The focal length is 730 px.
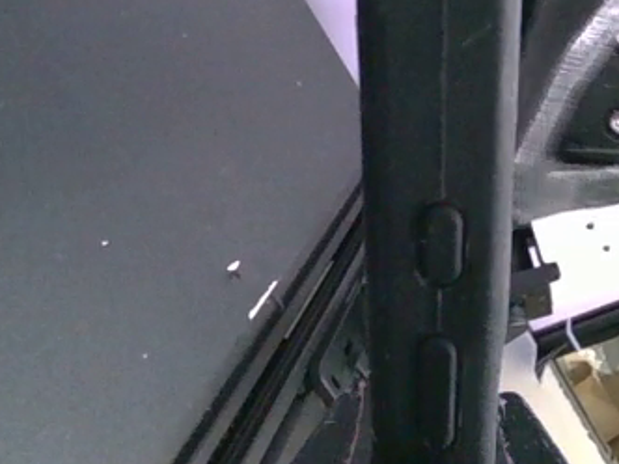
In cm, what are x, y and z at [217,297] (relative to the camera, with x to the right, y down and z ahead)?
(-5.2, 3.7, 44.4)

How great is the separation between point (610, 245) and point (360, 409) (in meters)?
0.423

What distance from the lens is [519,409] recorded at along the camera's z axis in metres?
0.086

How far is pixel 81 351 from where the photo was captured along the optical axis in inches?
13.99

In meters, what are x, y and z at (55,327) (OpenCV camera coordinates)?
(-0.111, 0.041, 0.349)

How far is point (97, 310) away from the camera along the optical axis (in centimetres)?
37.3

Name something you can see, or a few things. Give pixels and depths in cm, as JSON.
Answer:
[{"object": "case", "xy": [431, 97], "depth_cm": 5.7}]

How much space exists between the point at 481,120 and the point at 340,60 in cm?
68.4

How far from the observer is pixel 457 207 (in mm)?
60

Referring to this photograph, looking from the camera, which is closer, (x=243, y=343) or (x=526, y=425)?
(x=526, y=425)

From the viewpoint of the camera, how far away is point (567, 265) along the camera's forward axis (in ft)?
1.556

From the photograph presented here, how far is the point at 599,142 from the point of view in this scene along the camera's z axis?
169 millimetres

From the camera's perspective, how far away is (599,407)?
10.585ft

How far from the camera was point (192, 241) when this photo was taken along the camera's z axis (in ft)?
1.463

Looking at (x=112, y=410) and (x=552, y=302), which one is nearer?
(x=112, y=410)

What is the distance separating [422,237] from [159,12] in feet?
1.576

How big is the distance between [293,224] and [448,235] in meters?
0.483

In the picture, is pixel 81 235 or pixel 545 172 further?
pixel 81 235
